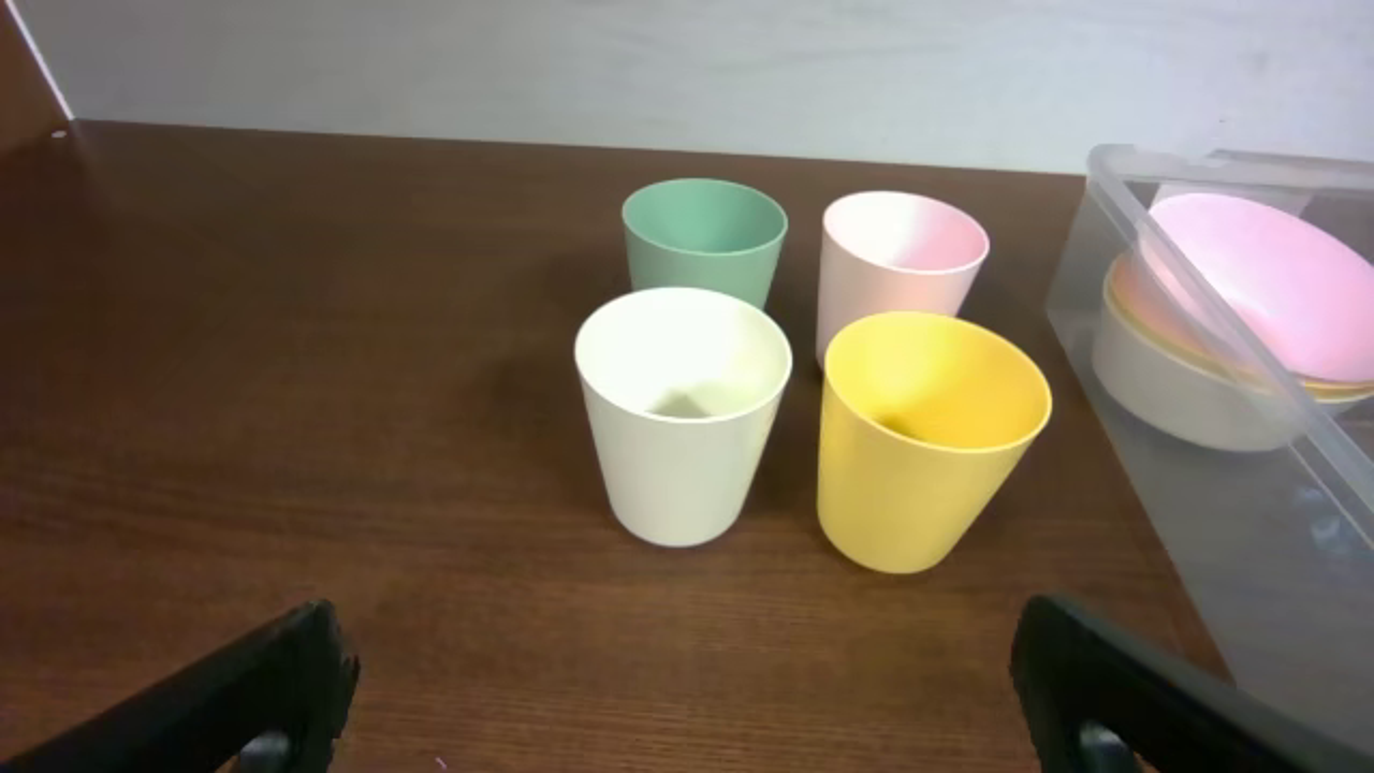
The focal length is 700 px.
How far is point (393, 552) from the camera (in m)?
0.281
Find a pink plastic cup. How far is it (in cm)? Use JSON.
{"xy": [904, 245], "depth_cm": 36.0}
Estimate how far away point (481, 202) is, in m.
0.514
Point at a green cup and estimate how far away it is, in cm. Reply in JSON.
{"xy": [703, 224], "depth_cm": 36.7}
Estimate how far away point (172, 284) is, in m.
0.421
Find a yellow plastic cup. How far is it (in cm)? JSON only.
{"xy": [937, 394], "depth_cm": 28.7}
